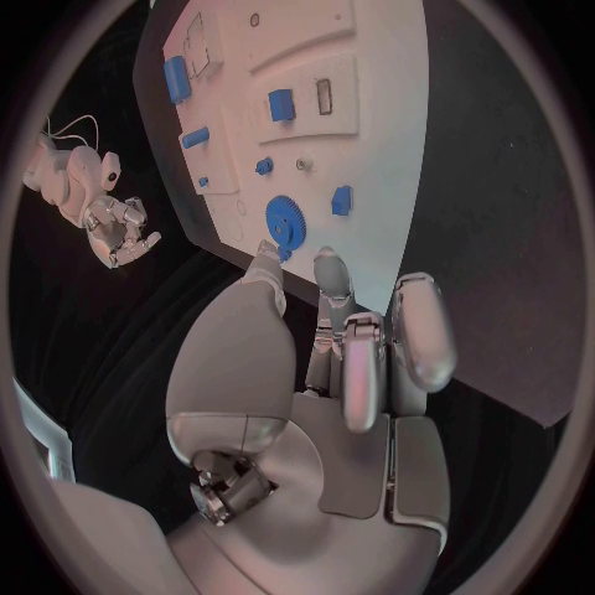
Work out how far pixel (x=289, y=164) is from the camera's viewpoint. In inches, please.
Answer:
Close to 6 in.
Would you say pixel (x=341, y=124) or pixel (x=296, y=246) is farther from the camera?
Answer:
Pixel (x=296, y=246) is more distant.
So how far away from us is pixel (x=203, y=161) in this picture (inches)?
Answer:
The camera is 9 in from pixel (x=203, y=161).
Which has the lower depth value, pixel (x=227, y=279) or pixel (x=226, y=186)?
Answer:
Pixel (x=226, y=186) is nearer.
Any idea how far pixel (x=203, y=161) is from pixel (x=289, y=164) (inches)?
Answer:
7 in
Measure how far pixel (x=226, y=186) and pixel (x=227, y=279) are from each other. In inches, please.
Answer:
Around 28 in.
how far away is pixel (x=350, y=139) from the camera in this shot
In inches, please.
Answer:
The depth is 5 in.
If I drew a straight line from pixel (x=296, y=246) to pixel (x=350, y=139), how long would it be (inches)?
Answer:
It comes to 5 in.
